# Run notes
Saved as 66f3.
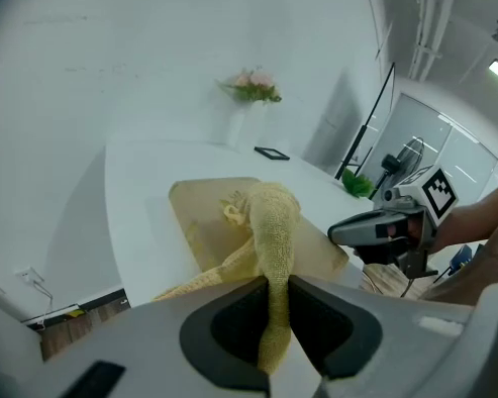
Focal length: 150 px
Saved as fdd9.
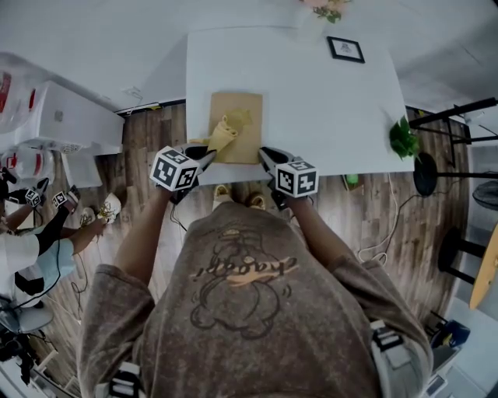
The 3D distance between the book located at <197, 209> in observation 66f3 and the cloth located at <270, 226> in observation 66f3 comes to 111mm.
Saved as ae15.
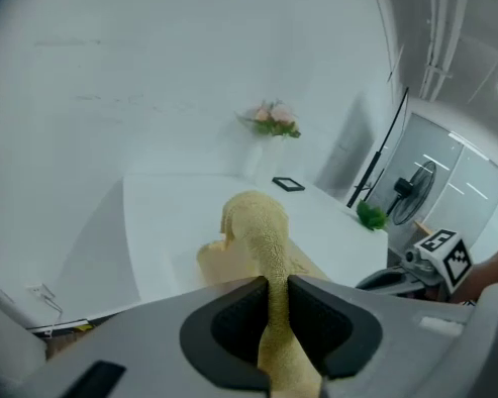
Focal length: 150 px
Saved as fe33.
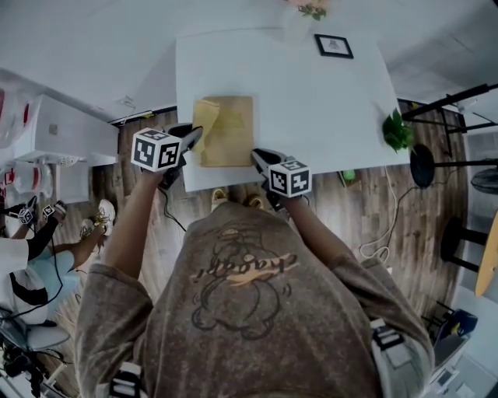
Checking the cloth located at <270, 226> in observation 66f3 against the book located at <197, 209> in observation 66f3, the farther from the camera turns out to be the book.
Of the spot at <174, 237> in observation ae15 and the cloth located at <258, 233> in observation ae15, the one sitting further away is the spot at <174, 237> in observation ae15.
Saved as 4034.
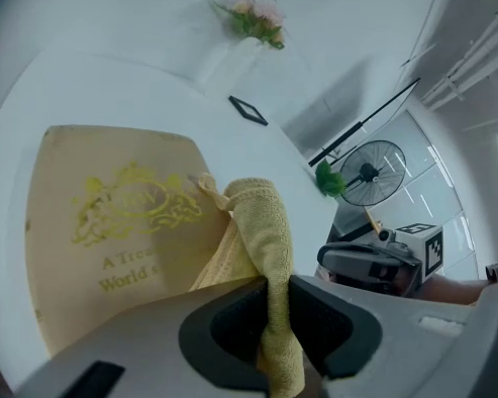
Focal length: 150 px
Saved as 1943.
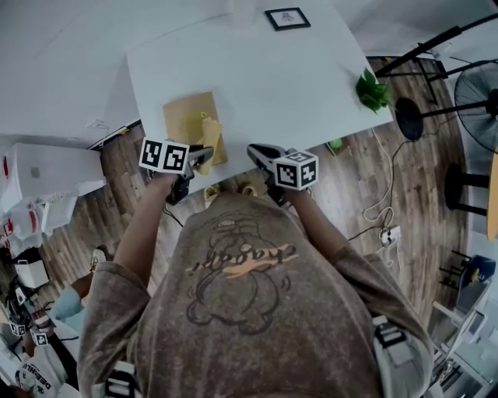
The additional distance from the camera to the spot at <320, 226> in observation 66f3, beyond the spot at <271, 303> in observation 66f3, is 226mm.
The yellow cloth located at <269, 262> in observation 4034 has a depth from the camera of 101mm.
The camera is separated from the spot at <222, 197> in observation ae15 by 441mm.
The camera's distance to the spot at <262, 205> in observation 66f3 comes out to 118mm.
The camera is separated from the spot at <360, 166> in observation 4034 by 1401mm.
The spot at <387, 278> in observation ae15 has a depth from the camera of 175mm.
